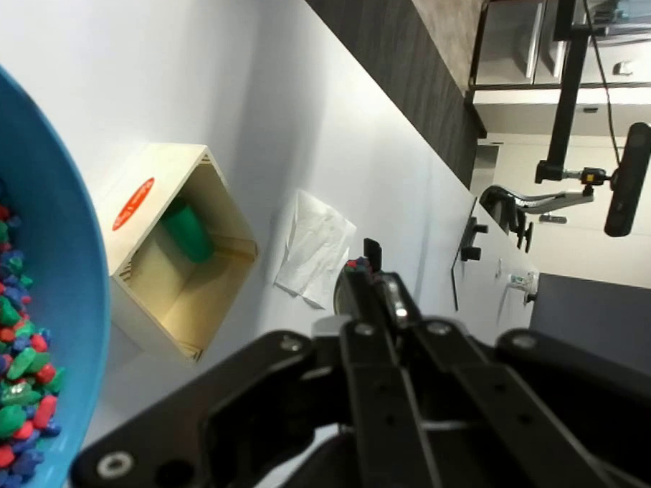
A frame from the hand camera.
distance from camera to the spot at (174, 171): 397 millimetres
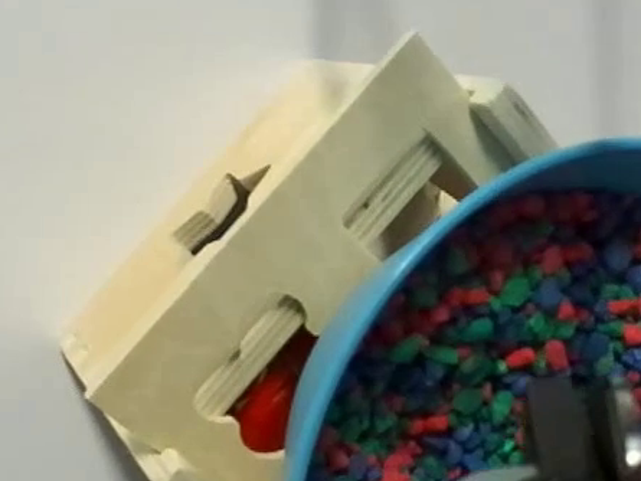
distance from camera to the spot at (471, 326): 250 millimetres
